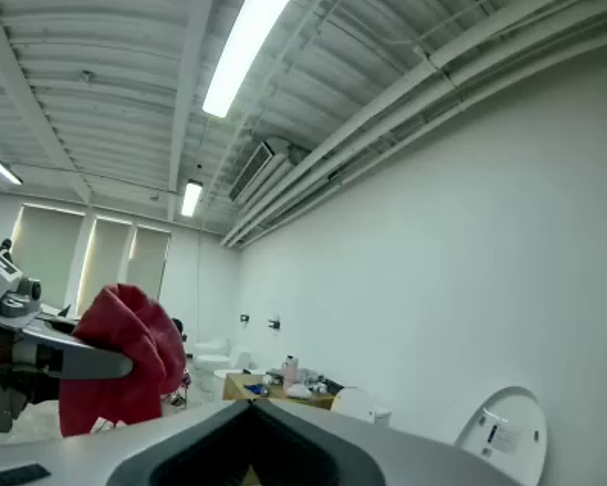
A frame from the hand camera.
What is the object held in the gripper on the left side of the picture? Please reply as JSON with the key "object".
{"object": "red cloth"}
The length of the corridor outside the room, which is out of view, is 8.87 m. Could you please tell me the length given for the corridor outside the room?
The corridor outside the room is given as 8.87 m long.
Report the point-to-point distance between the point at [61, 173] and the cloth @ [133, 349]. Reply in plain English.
Straight-line distance, the point at [61, 173] to the cloth @ [133, 349]: 4.60 meters.
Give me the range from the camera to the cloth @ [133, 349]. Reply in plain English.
From where the picture was taken, the cloth @ [133, 349] is about 0.16 meters away.
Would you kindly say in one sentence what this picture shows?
The picture shows a white-walled room seen from a gripper-mounted camera, with another gripper holding up a crumpled piece of red material and a cluttered wooden table in the background.
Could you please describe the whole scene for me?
This is an indoor room with plain white walls, a corrugated ceiling with exposed beams and pipes, and bright strip lights. A robotic gripper on the left holds a red cloth, while dark gripper jaws show at the bottom edge. Further back there are white toilets and a wooden table with assorted items on it, and tall windows with blinds line the far wall.
